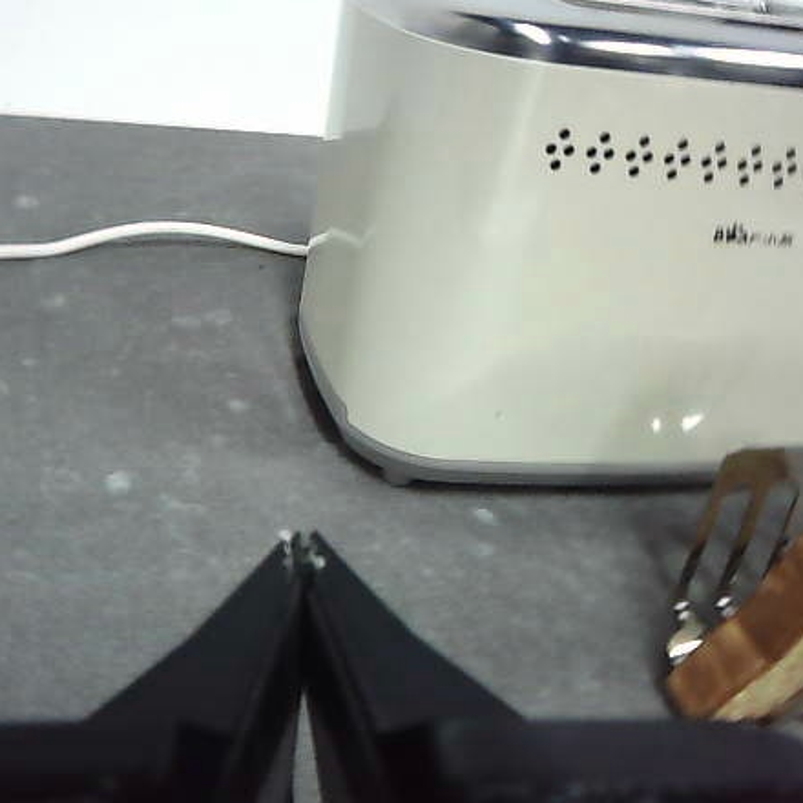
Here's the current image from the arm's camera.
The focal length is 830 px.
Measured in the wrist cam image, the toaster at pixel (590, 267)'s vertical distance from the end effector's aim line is 0.014 meters up.
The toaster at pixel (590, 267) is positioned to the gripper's right.
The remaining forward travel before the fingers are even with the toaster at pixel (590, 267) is 0.162 meters.
